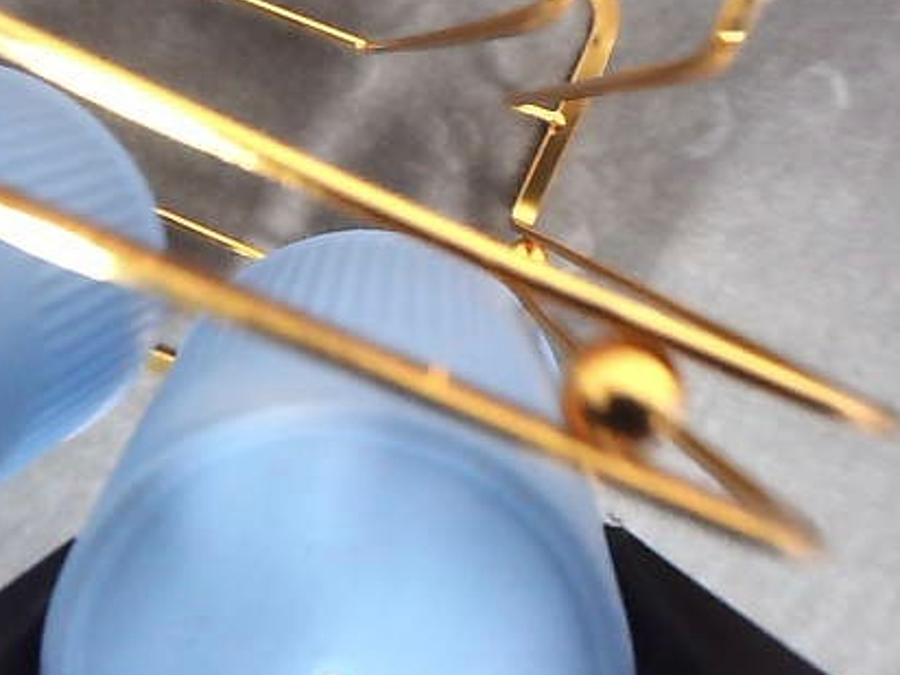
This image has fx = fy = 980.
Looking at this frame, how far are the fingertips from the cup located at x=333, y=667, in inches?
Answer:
Approximately 1.3 inches
